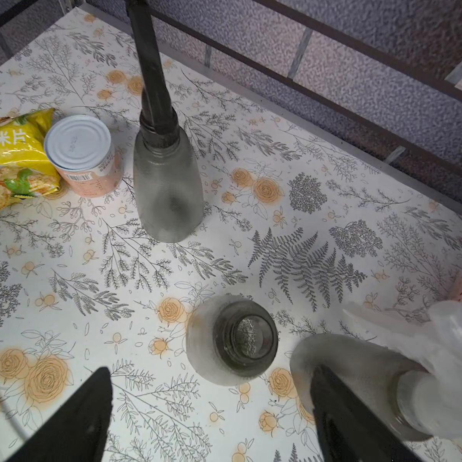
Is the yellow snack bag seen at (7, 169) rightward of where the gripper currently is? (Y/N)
N
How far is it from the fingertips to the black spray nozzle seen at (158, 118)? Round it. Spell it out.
sixteen centimetres
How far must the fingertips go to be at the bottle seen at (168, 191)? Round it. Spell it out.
eighteen centimetres
